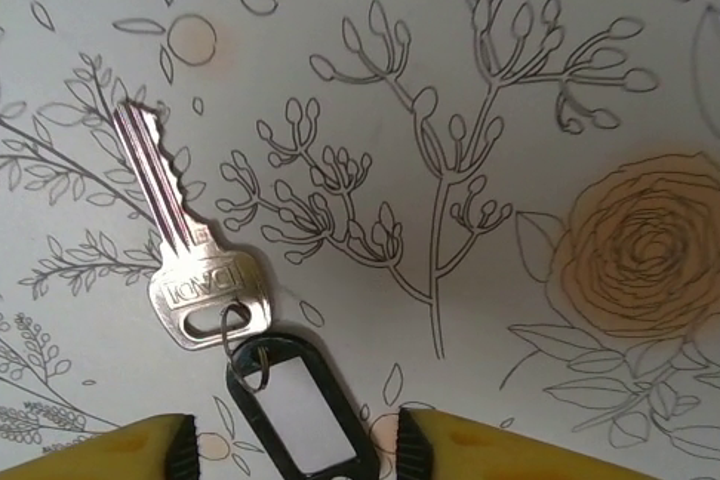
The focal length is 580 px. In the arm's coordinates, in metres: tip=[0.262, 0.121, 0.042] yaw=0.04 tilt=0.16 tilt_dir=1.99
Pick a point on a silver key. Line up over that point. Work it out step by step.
Silver key: at (202, 277)
Where the gripper would land: (303, 347)
Error right in the picture ≈ -0.020 m
Error up in the picture ≈ 0.015 m
Picture right, in the arm's axes = (cos(yaw), sin(yaw)) = (cos(0.04), sin(0.04)) = (0.999, 0.040)
Picture up, in the arm's axes = (-sin(yaw), cos(yaw)) = (-0.040, 0.999)
Move = error right × picture right + error up × picture up = -0.020 × (0.999, 0.040) + 0.015 × (-0.040, 0.999) = (-0.021, 0.014) m
New position = tip + move = (0.262, 0.121) + (-0.021, 0.014) = (0.241, 0.135) m
Distance to move = √((-0.021)² + 0.014²) = 0.025 m
Lined up before the move (within 0.02 m)? 0.025 ≥ 0.02, so no
